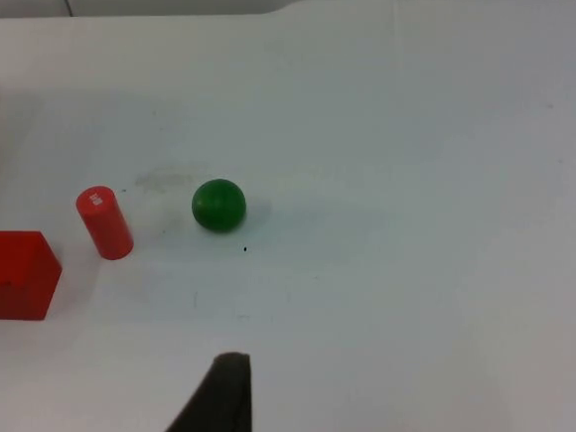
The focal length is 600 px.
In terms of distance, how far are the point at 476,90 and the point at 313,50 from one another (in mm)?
181

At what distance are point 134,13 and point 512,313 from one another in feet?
1.922

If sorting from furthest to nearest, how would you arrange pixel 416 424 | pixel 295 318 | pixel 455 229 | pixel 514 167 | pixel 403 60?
pixel 403 60
pixel 514 167
pixel 455 229
pixel 295 318
pixel 416 424

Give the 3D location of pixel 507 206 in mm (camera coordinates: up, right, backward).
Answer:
(8, 183, -511)

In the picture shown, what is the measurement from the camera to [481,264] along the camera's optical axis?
47.2 centimetres

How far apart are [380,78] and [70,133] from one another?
32.0 cm

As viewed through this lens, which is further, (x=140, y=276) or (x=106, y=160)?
(x=106, y=160)

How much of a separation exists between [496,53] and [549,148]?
0.152 meters

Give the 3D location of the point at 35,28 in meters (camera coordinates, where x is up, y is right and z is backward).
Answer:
(0.224, -0.302, -0.728)

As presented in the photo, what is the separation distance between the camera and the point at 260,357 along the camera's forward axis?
0.425 meters

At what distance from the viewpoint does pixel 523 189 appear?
0.524 meters

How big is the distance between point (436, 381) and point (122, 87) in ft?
1.439

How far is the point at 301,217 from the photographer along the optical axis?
1.680 feet

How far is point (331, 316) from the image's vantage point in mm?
445

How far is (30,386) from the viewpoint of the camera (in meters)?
0.417

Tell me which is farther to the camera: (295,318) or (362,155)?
(362,155)

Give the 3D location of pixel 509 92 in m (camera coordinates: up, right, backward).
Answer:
(0.122, 0.220, -0.612)

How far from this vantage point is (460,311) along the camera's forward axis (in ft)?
1.457

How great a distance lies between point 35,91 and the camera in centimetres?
64.5

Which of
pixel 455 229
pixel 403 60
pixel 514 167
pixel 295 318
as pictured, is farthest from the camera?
pixel 403 60

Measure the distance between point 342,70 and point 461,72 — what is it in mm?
123

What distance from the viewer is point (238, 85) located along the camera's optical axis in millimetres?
639

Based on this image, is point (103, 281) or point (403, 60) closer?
point (103, 281)
